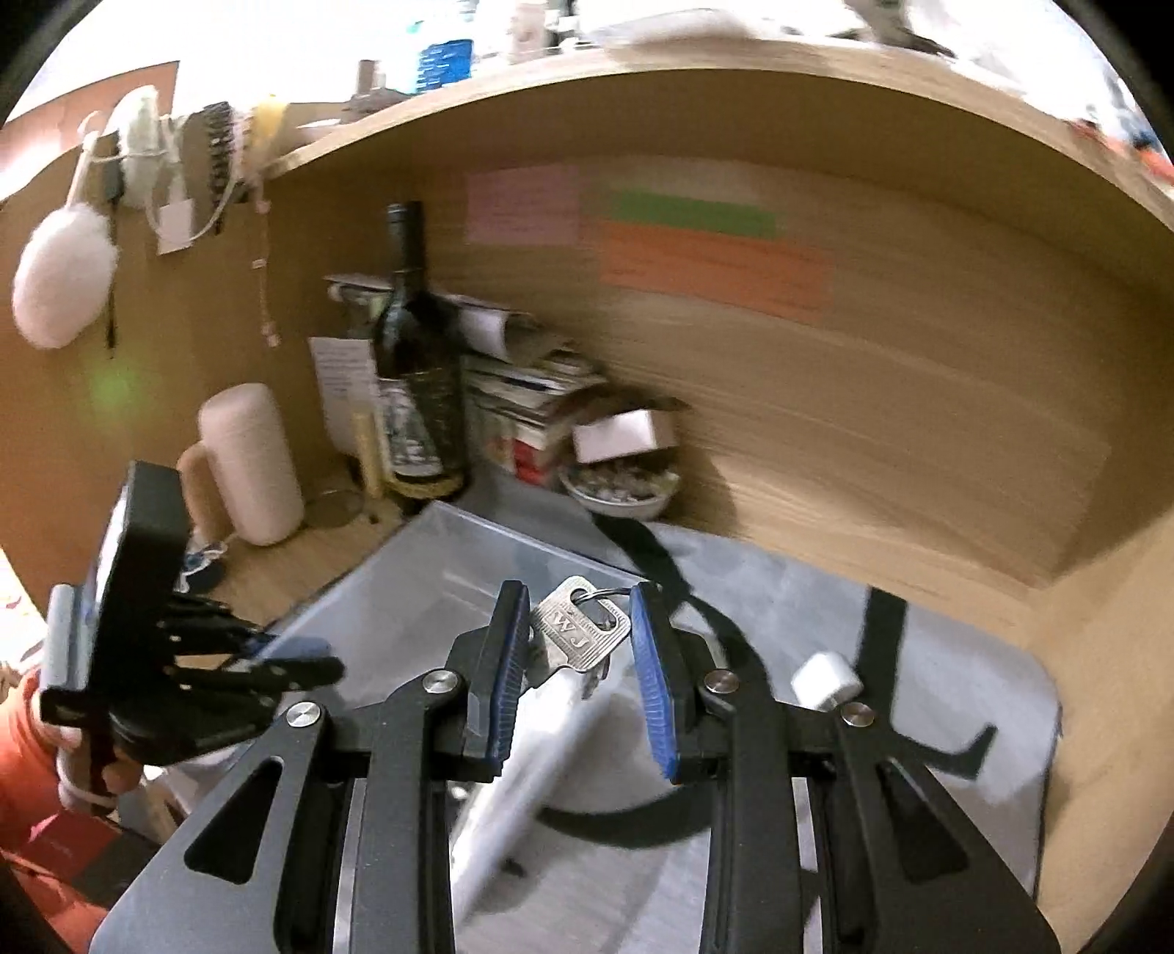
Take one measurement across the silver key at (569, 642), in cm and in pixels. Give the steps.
True size ≈ 2.3 cm
Edge pixels: (536, 607), (595, 668)
Apparent size = √((595 - 536)² + (668 - 607)²) = 85 px
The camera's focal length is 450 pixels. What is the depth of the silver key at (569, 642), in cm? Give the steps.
Distance = focal length × true size / apparent size = 450 × 2.3 / 85 = 12.2 cm
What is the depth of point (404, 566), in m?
0.290
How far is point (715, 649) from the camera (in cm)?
29.8
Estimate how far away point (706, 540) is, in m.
0.385
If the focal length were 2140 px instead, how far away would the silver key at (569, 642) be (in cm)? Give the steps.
Distance = focal length × true size / apparent size = 2140 × 2.3 / 85 = 57.9 cm
